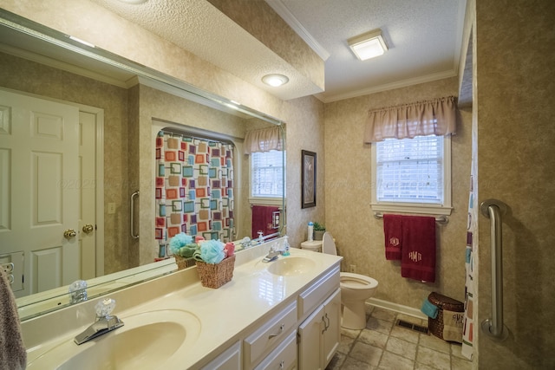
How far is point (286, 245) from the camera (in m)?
1.925
